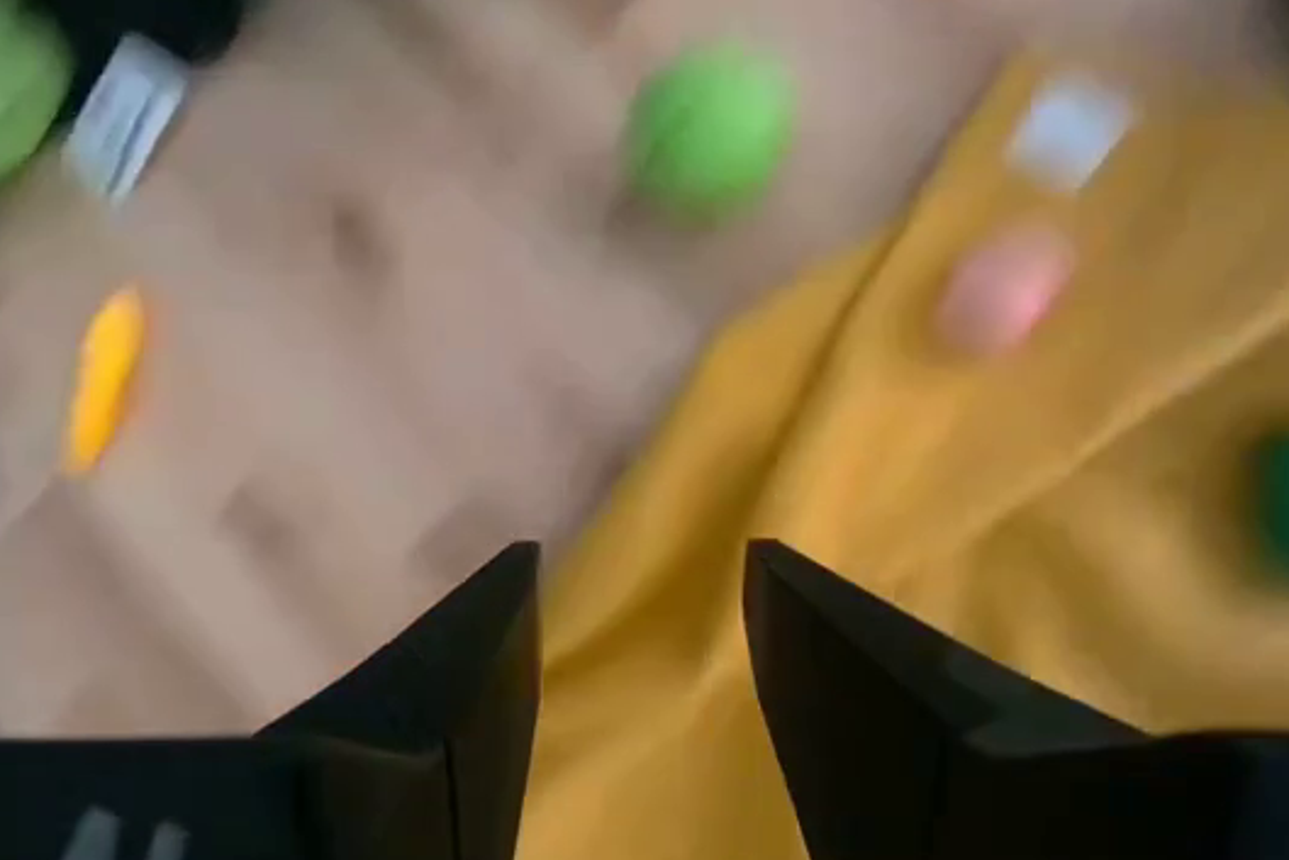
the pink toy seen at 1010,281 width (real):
28 millimeters.
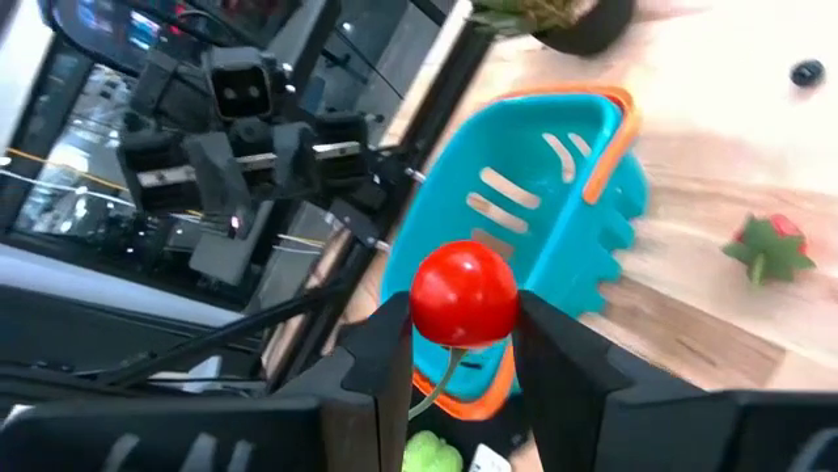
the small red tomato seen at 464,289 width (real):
25 millimeters.
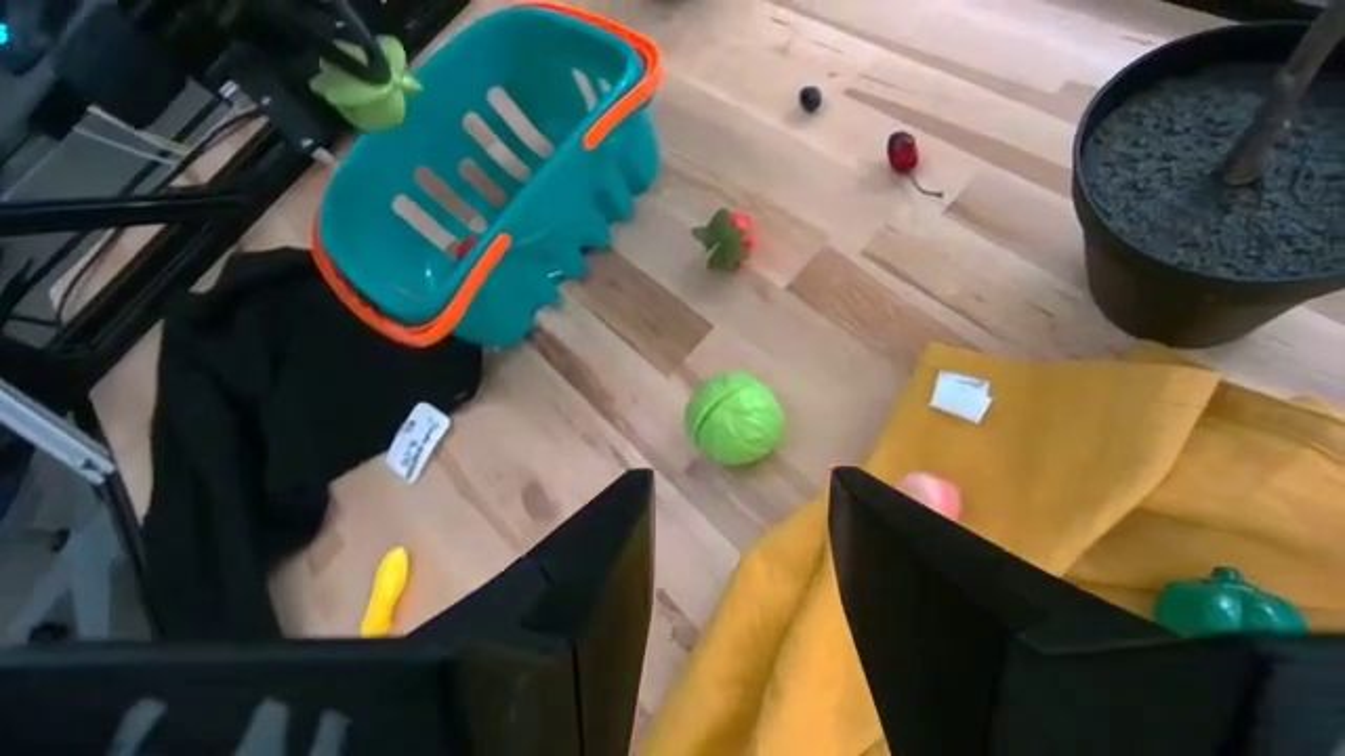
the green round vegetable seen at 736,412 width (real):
48 millimeters.
